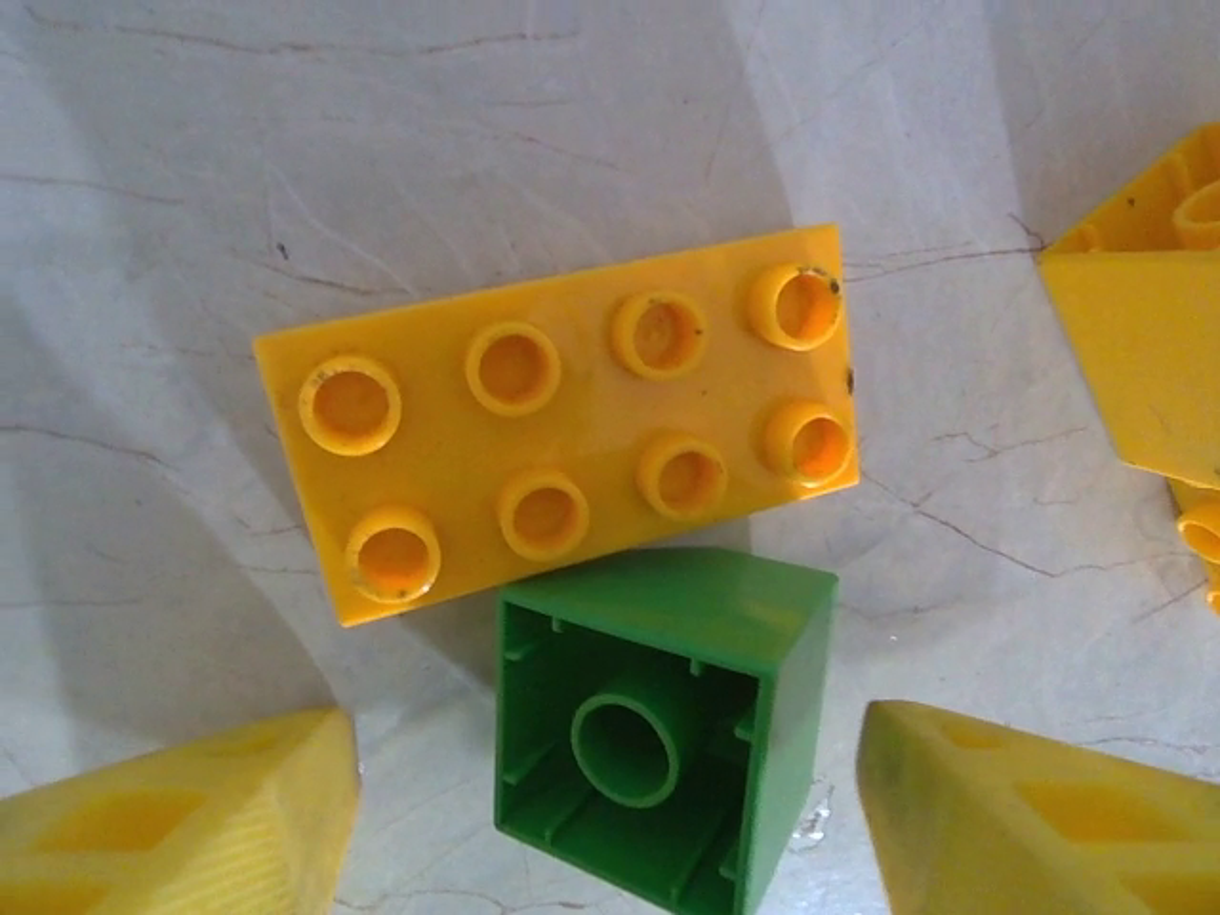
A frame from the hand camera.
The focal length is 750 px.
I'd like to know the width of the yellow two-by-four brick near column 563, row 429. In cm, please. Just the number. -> 3.0
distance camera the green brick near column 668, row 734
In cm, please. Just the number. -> 7.7
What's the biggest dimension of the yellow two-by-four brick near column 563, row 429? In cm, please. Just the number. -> 6.2
